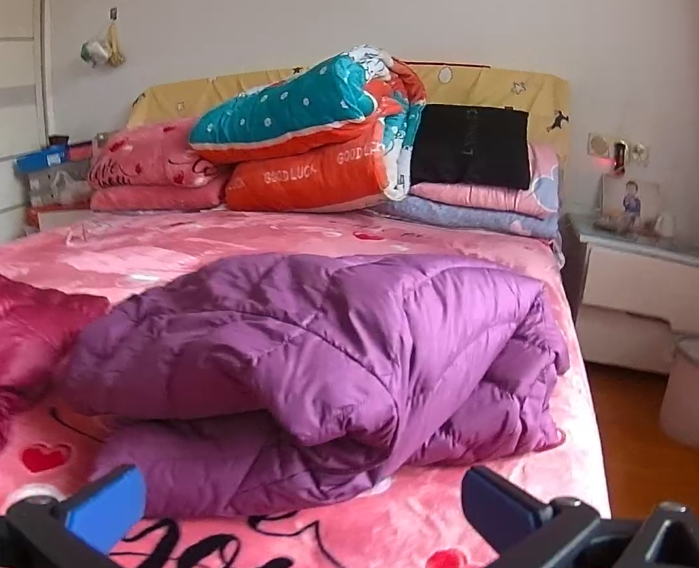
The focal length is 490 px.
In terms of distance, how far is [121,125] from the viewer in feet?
6.905

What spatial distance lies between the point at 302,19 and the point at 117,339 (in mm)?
1779

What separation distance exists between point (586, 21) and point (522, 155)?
68.9cm

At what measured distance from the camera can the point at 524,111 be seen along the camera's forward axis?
148.6cm

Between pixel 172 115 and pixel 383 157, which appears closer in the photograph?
pixel 383 157

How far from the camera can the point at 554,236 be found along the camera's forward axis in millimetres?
1347

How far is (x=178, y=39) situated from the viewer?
191.5 cm

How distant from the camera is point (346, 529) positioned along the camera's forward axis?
304 millimetres

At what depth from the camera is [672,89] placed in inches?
55.61

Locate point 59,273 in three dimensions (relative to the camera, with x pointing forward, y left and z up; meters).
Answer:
(0.843, 0.562, 0.038)

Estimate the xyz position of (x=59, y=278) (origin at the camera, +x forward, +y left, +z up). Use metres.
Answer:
(0.817, 0.544, 0.027)

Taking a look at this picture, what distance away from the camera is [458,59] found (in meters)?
1.641

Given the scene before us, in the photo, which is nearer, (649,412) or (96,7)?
(649,412)

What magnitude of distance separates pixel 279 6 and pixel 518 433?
193.2cm

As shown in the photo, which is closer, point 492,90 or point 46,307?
point 46,307

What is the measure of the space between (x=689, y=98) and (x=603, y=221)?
636 millimetres

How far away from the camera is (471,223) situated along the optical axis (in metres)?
1.356
